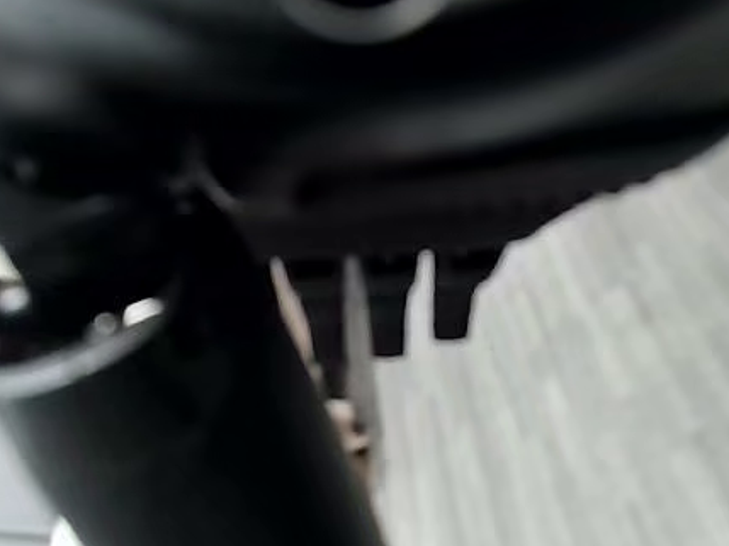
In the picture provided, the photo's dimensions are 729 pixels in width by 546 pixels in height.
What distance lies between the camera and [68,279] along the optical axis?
0.073 metres

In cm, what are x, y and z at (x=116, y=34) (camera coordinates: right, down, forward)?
(-2.3, -2.2, 5.2)

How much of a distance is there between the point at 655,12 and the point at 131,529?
0.095 m

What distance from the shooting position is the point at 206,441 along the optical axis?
3.03 inches

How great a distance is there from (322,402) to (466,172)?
0.052 meters

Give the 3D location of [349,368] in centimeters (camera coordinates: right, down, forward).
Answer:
(-0.4, 2.4, 12.5)

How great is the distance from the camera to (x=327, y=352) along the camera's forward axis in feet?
0.390

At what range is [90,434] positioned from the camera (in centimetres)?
7.2

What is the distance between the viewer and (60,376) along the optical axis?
0.069m

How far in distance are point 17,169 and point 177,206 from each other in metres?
0.018

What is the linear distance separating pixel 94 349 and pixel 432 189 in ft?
0.163

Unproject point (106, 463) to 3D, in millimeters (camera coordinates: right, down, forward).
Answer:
(-38, 28, 74)

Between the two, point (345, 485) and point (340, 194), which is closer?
point (340, 194)

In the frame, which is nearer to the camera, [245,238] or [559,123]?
[559,123]

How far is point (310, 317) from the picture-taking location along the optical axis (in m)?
0.109

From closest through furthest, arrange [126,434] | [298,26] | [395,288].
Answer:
[298,26], [126,434], [395,288]

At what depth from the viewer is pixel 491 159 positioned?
63 mm

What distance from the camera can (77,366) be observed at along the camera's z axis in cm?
6.9

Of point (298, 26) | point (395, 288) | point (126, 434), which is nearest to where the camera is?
point (298, 26)

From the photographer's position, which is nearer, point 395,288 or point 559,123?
point 559,123

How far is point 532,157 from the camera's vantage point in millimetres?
63

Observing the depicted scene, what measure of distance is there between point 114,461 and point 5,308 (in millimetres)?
27
